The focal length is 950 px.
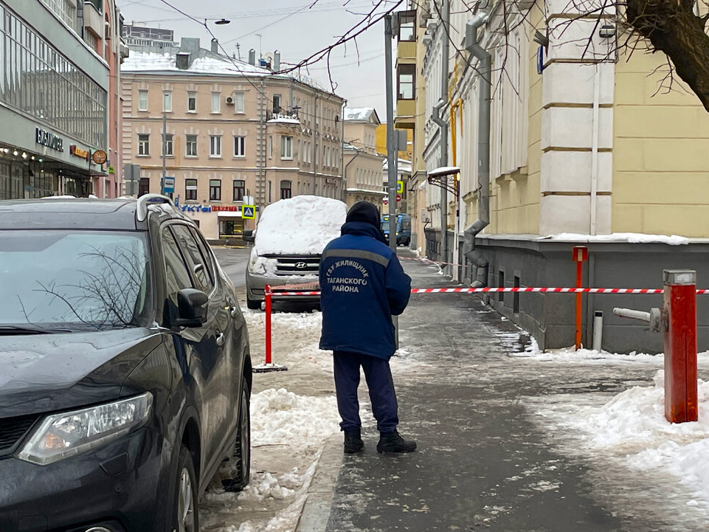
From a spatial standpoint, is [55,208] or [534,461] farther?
[534,461]

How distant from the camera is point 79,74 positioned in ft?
134

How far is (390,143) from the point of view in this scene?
529 inches

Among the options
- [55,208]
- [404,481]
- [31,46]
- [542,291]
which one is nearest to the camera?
[55,208]

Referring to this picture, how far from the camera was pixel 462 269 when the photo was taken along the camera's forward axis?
964 inches

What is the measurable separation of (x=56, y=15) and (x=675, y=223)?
1160 inches

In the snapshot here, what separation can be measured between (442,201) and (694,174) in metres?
21.2

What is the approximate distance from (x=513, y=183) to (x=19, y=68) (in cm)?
1940

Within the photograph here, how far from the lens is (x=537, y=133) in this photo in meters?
12.8

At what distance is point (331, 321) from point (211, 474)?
2046 mm

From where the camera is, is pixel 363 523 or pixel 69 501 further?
pixel 363 523

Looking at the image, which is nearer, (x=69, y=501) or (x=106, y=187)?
(x=69, y=501)

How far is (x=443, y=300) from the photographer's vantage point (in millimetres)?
18918

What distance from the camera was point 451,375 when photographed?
403 inches

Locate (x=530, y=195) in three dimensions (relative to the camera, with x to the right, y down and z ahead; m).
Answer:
(2.50, -1.00, 13.36)

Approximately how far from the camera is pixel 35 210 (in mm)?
4786

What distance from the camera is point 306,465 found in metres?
6.54

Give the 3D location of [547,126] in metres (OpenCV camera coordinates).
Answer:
(2.44, -1.76, 11.91)

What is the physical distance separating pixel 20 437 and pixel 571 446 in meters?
4.50

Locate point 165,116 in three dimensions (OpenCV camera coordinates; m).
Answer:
(-15.40, -12.15, 77.08)

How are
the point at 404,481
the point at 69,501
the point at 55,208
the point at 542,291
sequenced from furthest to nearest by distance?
1. the point at 542,291
2. the point at 404,481
3. the point at 55,208
4. the point at 69,501

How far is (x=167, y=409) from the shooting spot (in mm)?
3645

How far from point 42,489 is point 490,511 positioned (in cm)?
283
